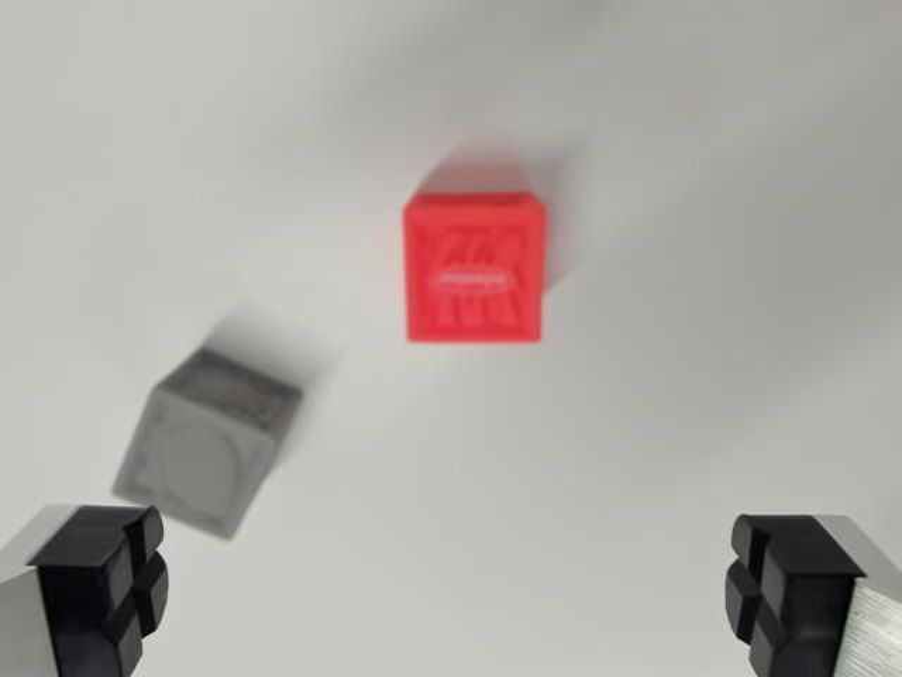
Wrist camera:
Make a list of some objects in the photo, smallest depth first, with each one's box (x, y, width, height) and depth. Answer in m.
red cube: [404, 193, 141, 150]; 0.273 m
gray cube: [114, 350, 188, 187]; 0.297 m

